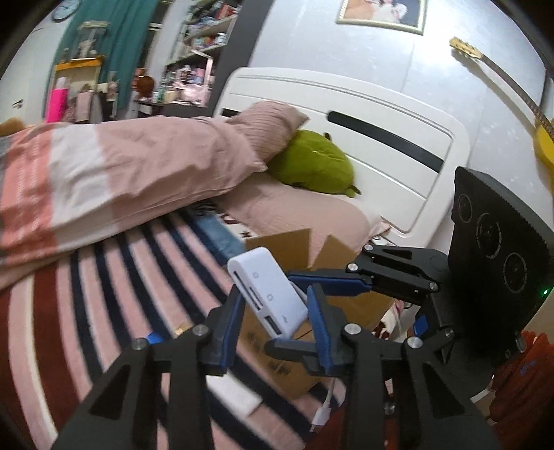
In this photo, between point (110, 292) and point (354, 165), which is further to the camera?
point (354, 165)

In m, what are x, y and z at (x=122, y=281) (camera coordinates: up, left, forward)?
(-0.093, 0.302, 0.329)

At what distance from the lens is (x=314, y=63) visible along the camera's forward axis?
0.892m

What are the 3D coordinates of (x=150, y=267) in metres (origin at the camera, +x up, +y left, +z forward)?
(-0.069, 0.263, 0.387)

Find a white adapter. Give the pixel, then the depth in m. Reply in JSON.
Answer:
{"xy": [268, 297], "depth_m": 0.112}

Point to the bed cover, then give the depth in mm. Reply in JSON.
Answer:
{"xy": [103, 294], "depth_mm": 286}

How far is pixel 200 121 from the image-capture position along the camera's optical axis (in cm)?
55.3

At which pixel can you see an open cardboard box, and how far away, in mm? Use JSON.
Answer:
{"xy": [287, 245], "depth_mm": 319}

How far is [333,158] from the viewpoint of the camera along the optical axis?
705 millimetres

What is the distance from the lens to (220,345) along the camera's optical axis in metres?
0.076

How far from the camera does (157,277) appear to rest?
373 mm

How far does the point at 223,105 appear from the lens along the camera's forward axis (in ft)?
4.118

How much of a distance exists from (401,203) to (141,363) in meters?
0.835

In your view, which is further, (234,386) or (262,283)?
(234,386)

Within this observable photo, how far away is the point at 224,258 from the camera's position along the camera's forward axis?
48.3 centimetres

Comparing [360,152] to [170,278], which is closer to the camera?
[170,278]

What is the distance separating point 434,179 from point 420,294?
0.712 meters

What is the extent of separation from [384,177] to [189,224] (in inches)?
27.55

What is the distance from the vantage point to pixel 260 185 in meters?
0.699

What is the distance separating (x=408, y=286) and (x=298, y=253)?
0.229 m
